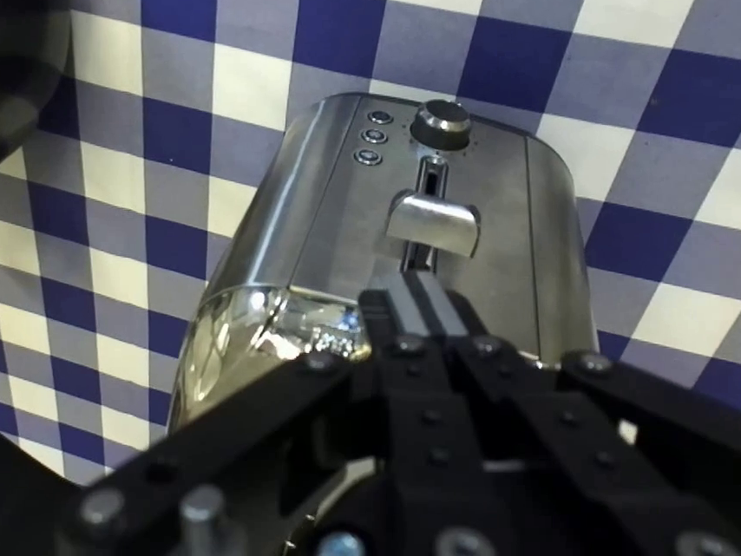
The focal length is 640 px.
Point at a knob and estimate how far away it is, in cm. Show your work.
Location: (441, 123)
Opposite edges: (413, 121), (471, 128)
Apparent span = √((471 - 413)² + (128 - 121)²) = 58 px
Actual span ≈ 2.5 cm
Depth = focal length · actual span / apparent span = 640 · 2.5 / 58 = 27.6 cm
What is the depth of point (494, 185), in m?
0.268
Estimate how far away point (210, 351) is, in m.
0.220
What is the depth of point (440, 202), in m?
0.204
